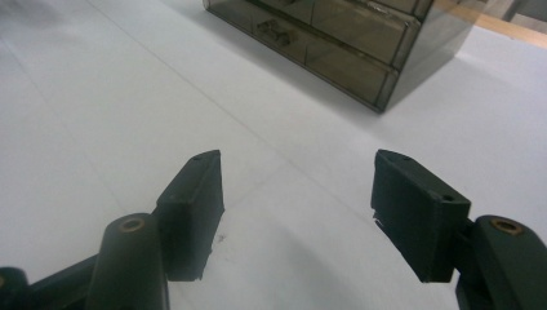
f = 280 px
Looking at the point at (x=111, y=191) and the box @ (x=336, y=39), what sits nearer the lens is the point at (x=111, y=191).
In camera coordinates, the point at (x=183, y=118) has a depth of 201mm.
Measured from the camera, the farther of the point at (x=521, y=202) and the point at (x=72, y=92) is the point at (x=72, y=92).
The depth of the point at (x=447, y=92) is 230mm.
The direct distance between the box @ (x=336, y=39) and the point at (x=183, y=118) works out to 125mm.
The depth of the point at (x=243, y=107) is 210mm.
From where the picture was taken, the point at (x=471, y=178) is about 176mm away.
